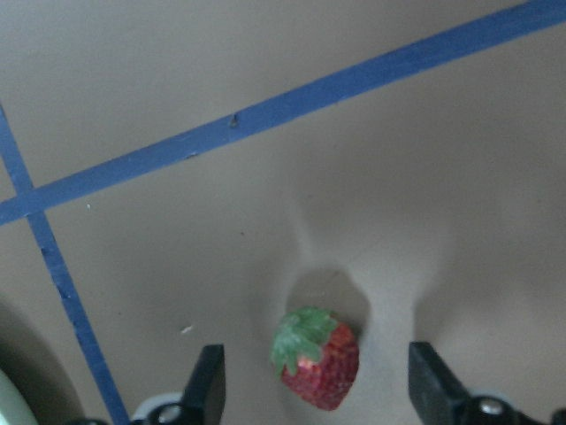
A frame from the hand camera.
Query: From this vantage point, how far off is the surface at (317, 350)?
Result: 14.8 centimeters
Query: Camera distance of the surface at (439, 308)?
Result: 15.3 centimeters
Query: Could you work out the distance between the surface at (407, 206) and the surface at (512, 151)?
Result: 3.9 centimeters
